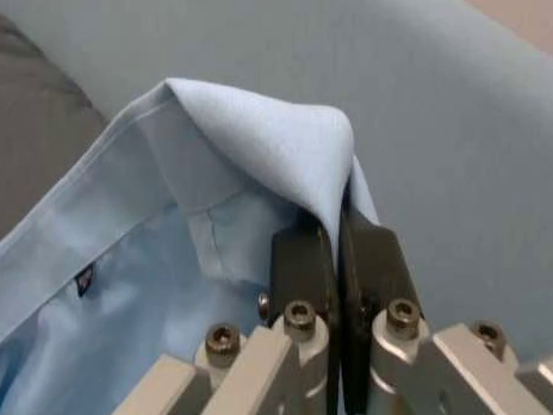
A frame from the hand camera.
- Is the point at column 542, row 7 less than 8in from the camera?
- No
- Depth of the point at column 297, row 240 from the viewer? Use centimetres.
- 11.6cm
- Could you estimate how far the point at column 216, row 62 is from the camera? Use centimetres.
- 58.2cm
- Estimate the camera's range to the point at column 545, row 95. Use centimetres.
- 41.9cm
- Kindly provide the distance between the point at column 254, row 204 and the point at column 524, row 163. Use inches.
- 16.3in
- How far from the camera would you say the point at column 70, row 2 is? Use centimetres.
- 69.5cm
